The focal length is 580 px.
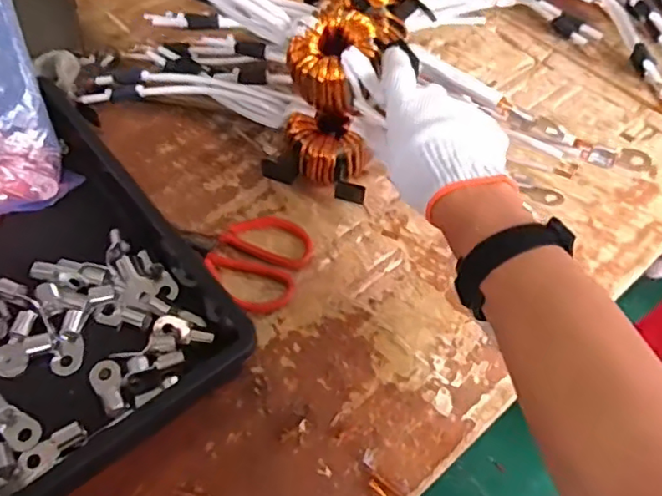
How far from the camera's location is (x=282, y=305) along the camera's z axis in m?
0.506

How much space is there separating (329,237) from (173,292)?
0.496 feet

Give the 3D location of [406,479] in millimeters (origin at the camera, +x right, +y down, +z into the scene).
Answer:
(55, 170, 427)

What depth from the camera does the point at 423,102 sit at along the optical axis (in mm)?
449

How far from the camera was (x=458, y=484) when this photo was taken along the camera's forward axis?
1175mm

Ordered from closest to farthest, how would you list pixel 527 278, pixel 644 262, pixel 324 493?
pixel 527 278
pixel 324 493
pixel 644 262

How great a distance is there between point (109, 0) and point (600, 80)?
24.75 inches

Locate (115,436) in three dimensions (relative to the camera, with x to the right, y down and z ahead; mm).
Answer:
(-139, 121, 374)

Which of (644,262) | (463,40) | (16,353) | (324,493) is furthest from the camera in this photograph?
(463,40)

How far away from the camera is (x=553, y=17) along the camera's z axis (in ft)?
2.438

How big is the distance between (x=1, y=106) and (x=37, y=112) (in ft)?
0.095

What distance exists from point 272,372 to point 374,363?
83 mm

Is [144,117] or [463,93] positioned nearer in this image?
[463,93]

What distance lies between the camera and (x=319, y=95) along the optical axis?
1.666ft

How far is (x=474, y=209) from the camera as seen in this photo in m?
0.379

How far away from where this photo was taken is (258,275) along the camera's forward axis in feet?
1.754

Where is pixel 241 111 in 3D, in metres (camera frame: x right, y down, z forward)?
(-0.095, -0.144, 0.616)

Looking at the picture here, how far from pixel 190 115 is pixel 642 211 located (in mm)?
478

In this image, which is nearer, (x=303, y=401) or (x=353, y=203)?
(x=303, y=401)

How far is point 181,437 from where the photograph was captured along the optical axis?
1.437 ft

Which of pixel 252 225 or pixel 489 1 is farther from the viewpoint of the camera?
pixel 489 1

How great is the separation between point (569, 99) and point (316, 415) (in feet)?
1.543

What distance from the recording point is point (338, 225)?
0.559 metres
